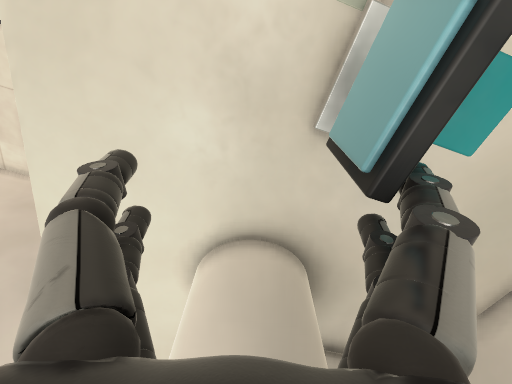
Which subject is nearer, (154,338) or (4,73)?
(154,338)

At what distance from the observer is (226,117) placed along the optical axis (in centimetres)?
25.9

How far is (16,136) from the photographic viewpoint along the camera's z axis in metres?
1.20

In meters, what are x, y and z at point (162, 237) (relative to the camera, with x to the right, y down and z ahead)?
(-0.144, 0.070, 0.349)

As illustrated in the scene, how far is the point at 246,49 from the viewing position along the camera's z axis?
0.744 ft

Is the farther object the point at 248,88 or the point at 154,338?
the point at 154,338

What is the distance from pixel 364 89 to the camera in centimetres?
11.7

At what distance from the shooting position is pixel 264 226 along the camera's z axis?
0.34 m

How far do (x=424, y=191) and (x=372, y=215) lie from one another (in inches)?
2.07

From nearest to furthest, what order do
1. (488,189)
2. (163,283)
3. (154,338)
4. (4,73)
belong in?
(488,189) → (163,283) → (154,338) → (4,73)

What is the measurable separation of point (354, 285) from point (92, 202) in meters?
0.42

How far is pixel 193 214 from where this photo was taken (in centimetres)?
32.6

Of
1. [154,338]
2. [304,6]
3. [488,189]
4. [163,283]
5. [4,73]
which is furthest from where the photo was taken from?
[4,73]

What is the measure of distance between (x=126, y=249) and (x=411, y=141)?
13.1 cm

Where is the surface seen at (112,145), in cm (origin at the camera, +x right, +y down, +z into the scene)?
(-17.7, -5.7, 27.8)

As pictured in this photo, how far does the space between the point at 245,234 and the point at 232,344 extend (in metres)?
0.15

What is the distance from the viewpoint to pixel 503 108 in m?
0.14

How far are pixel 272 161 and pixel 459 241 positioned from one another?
23.1 centimetres

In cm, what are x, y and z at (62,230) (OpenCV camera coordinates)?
(-5.2, 1.0, 6.1)

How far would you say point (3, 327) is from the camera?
0.72 meters

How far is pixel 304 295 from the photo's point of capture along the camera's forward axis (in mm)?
296

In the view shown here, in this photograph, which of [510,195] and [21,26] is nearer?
[21,26]

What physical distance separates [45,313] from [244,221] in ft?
0.96
